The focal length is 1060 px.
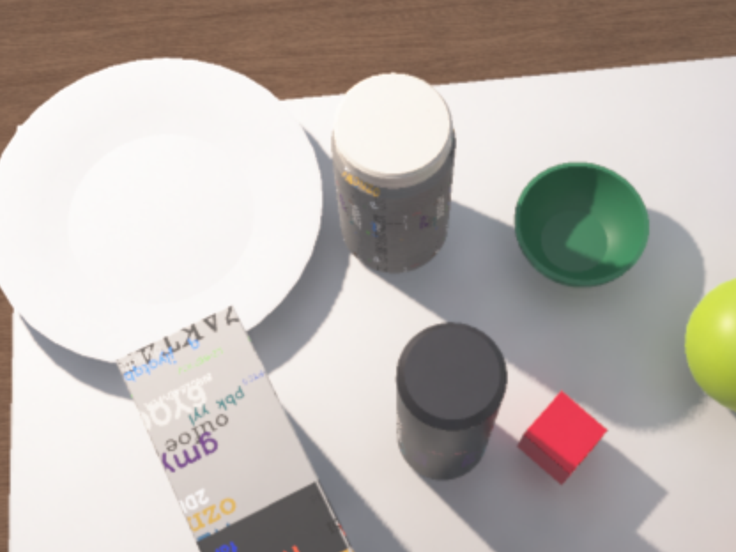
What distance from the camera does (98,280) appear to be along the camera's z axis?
0.662 meters

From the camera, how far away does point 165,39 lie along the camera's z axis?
1.780m

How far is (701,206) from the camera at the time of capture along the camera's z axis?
2.207ft

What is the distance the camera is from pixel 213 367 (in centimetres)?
48.5

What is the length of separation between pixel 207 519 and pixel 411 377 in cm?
11.3

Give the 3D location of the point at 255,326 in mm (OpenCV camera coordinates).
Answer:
(-69, 31, 652)

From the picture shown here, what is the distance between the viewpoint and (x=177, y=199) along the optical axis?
2.233 ft

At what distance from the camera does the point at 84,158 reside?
2.264 ft

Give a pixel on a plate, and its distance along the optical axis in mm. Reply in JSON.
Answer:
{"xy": [151, 206], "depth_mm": 679}

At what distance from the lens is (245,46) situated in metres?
1.770

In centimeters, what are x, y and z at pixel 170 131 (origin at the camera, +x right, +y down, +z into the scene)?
(-12.8, -9.4, 69.8)

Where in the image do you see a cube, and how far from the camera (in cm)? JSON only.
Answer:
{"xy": [561, 437], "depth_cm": 58.7}

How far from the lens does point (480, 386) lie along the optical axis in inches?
19.53
